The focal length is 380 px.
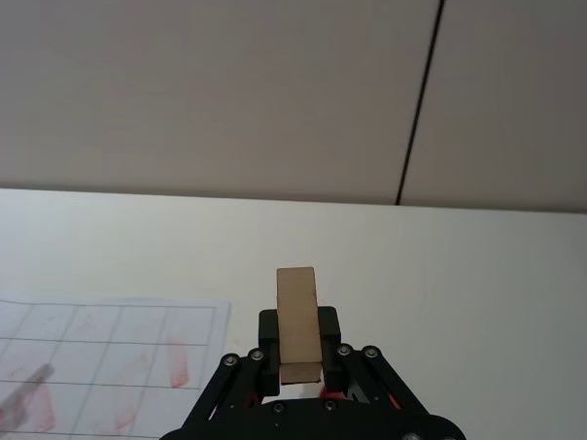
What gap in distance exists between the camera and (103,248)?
37.3cm

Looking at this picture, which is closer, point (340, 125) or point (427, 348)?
point (427, 348)

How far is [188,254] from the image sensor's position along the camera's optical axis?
1.202 feet

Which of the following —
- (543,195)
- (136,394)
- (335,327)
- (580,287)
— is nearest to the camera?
(335,327)

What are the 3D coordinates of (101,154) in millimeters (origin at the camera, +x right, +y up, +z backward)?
(-213, 72, -420)

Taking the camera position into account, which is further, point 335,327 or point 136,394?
point 136,394

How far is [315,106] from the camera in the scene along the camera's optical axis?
37.4cm

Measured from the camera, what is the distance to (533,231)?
39.0 centimetres

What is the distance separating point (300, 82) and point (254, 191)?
0.443 feet

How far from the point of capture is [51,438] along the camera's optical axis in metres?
0.255

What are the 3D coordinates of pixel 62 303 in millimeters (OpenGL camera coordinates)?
(-202, -73, -329)

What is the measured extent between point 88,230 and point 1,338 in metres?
0.123

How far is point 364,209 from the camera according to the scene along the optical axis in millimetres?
415

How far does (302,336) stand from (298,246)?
8.57 inches

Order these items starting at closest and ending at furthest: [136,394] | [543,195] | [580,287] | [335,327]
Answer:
[335,327] < [136,394] < [580,287] < [543,195]

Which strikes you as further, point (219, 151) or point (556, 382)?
point (219, 151)

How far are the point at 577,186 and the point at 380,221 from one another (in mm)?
222

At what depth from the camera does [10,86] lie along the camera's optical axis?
0.377m

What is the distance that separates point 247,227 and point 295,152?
9.5 centimetres

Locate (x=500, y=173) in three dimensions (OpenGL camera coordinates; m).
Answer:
(0.222, 0.050, -0.408)

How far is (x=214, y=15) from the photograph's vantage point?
32.9 cm

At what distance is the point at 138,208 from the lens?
41.2 cm

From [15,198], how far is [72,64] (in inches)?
6.85
